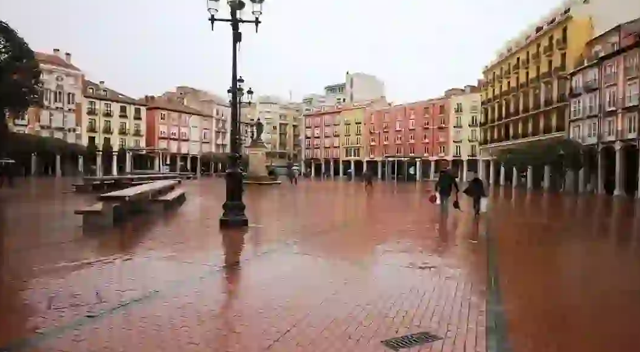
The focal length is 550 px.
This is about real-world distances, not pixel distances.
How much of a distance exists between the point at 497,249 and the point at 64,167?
201 ft

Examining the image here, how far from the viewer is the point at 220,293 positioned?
641cm

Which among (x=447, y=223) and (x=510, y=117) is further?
(x=510, y=117)

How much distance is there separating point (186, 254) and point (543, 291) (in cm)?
542

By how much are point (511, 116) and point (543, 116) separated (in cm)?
620

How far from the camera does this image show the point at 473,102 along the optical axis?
7545 centimetres

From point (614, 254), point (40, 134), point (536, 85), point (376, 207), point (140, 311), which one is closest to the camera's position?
point (140, 311)

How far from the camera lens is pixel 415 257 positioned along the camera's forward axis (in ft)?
30.8

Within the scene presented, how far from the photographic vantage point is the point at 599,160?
133 feet

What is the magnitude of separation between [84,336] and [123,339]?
1.22 ft

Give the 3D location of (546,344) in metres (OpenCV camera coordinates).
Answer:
(2.01, 1.49, 4.90)

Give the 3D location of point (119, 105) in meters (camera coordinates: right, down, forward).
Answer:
(-26.26, -9.22, 72.46)

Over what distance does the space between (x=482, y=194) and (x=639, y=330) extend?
38.6 feet

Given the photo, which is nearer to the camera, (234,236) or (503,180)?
(234,236)

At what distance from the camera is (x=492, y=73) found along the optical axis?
63.0 metres

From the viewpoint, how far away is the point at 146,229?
12.1 m

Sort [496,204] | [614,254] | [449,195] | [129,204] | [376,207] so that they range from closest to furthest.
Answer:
[614,254]
[129,204]
[449,195]
[376,207]
[496,204]

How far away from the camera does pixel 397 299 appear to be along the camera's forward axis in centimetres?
638

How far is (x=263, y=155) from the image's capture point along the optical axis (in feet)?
143

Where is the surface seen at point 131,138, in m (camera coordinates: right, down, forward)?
(-25.19, -4.97, 74.01)

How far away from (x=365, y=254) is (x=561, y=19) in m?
43.8

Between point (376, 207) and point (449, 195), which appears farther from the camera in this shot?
point (376, 207)

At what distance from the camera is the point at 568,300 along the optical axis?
656 centimetres
